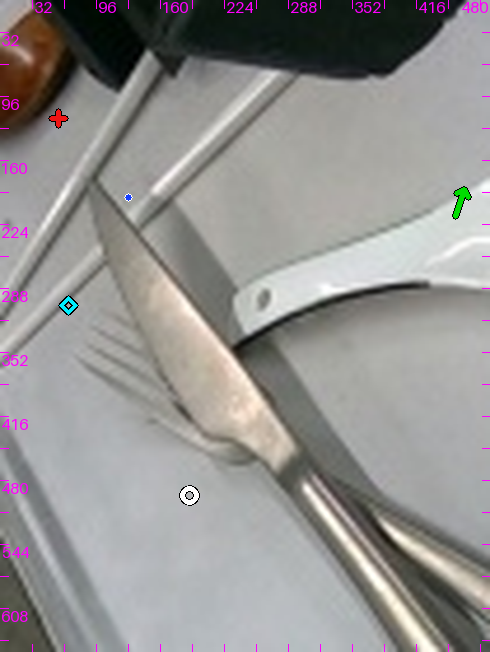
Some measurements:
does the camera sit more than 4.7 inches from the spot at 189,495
yes
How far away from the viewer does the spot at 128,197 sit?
roughly 13.6 inches
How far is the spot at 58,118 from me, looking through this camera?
roughly 15.2 inches
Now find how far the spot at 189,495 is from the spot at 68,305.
roughly 3.7 inches
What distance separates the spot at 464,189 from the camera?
roughly 10.3 inches
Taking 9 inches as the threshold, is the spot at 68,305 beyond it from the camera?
yes
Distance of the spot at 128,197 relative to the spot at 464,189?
roughly 4.9 inches
